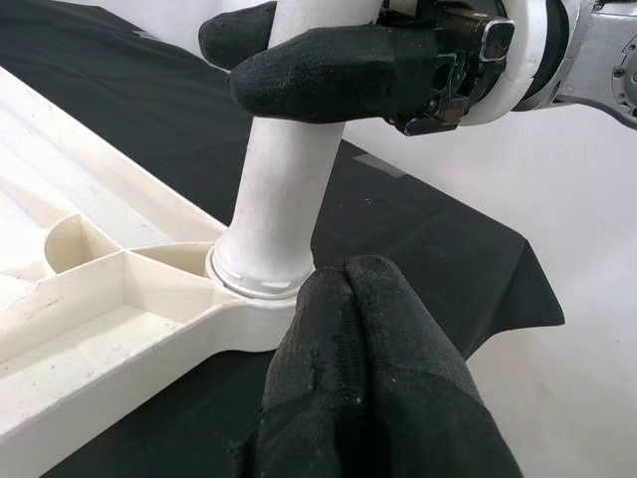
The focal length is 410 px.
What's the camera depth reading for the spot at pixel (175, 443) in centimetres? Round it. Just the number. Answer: 16
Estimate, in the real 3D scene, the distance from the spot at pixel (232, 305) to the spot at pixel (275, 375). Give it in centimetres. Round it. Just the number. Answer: 12
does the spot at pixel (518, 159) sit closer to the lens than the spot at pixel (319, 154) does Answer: no
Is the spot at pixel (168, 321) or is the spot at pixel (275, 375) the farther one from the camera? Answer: spot at pixel (168, 321)
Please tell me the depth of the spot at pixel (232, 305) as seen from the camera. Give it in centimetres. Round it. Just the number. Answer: 19
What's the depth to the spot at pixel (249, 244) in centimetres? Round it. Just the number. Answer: 18
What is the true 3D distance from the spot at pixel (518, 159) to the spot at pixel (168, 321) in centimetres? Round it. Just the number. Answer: 44
